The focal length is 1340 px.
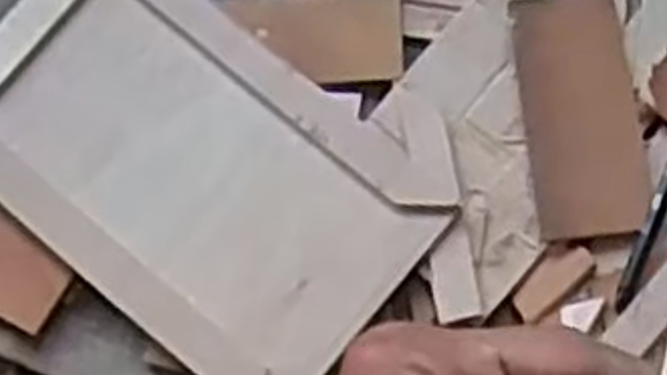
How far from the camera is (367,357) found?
332mm

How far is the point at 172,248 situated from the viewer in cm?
59.7

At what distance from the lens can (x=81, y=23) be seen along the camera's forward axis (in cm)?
61.7

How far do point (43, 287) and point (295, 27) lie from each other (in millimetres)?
161

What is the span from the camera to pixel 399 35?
0.61m

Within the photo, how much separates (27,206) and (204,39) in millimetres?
107

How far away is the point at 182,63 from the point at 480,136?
13.8cm

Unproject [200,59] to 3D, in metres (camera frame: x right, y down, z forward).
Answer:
(-0.059, -0.058, 0.609)

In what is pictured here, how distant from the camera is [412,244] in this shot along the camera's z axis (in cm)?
57.9

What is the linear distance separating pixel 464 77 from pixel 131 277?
17.1cm

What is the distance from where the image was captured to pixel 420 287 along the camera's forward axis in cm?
58.4

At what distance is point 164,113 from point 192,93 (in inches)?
0.61

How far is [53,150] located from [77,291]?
64mm

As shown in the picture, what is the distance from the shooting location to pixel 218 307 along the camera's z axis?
1.926ft

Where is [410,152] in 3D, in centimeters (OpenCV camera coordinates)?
(3.4, -1.6, 59.1)

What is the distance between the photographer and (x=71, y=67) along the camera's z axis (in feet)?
2.02

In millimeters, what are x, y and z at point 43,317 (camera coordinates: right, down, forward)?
(-127, 57, 608)

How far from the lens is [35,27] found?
61.6 cm
